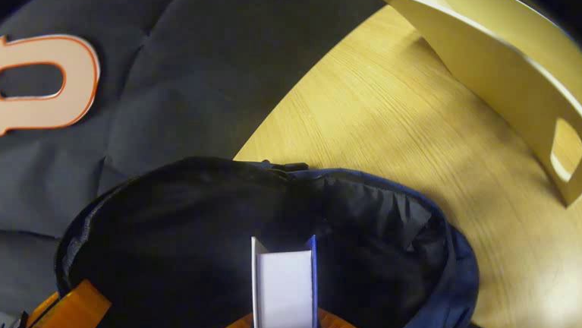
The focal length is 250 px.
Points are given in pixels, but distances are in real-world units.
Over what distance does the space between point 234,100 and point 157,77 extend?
166mm

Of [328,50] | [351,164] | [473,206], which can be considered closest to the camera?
[473,206]

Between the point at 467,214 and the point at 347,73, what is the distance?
31.3 centimetres

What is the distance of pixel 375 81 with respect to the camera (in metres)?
0.34

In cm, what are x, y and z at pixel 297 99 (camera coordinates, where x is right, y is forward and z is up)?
(1.4, 48.4, 15.1)

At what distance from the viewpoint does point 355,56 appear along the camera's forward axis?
38.6 cm

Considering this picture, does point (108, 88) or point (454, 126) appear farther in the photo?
point (108, 88)

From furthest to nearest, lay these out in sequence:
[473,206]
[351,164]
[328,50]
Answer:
[328,50]
[351,164]
[473,206]

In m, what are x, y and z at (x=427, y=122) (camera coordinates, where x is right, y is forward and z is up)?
(0.161, 0.253, 0.063)

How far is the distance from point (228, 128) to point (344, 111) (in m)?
0.26

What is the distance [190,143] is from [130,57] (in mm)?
245

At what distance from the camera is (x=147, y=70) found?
34.2 centimetres

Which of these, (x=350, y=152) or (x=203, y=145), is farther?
(x=203, y=145)

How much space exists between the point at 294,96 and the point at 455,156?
0.36m

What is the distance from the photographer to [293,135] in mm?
457

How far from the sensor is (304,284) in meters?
0.11

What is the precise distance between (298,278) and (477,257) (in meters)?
0.18

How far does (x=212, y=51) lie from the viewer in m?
0.39

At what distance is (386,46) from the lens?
1.098ft

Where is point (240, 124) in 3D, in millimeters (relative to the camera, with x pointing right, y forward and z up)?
(-108, 515, 101)

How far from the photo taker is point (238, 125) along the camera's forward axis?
0.52m

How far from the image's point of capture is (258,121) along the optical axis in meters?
0.54

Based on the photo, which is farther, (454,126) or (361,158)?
(361,158)
